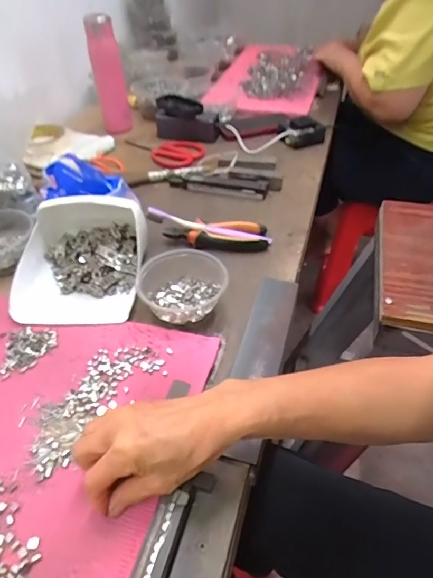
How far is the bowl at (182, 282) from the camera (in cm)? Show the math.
Edges: (136, 284), (228, 284)
True size: about 11.2 cm
Size in pixels = 228 - 136 = 92 px
Focal length: about 410 px
Depth = focal length * true size / size in pixels = 410 * 11.2 / 92 = 49.9 cm
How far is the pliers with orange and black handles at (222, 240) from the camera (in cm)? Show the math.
Edges: (162, 233), (266, 233)
True size: about 15.2 cm
Size in pixels = 266 - 162 = 104 px
Depth = focal length * true size / size in pixels = 410 * 15.2 / 104 = 59.9 cm
